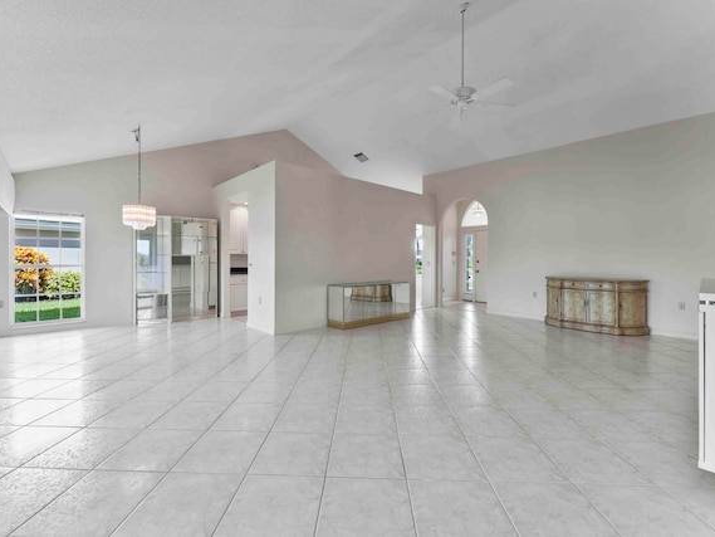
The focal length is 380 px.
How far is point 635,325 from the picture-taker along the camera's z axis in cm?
596

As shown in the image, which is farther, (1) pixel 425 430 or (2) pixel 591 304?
(2) pixel 591 304

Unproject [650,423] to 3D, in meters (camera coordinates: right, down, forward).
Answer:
(2.08, 1.10, 2.75)

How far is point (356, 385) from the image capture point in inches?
139

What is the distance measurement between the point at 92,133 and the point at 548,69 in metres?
6.14

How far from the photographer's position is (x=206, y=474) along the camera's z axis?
2.01m

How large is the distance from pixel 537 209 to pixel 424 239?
273cm

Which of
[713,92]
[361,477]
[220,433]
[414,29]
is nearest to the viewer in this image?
[361,477]

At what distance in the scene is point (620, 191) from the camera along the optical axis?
252 inches

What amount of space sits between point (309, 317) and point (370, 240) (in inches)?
83.5

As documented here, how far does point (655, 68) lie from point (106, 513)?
705 centimetres

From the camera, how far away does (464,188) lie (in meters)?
8.66

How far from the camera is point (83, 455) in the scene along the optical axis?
7.23 ft

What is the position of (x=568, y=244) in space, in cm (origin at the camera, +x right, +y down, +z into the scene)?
(384, -44, 701)

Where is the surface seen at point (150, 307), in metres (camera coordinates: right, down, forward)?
(-3.87, 0.73, 6.97)

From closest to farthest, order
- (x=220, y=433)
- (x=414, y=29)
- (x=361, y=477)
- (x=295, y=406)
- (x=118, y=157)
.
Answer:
1. (x=361, y=477)
2. (x=220, y=433)
3. (x=295, y=406)
4. (x=414, y=29)
5. (x=118, y=157)

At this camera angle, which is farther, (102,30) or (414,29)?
(414,29)

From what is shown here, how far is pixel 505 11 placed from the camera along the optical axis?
433cm

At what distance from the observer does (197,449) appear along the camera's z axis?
229 cm

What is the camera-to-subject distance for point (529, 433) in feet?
8.44

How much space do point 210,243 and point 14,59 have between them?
209 inches

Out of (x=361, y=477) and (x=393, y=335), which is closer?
(x=361, y=477)

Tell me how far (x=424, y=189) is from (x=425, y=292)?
8.44 ft
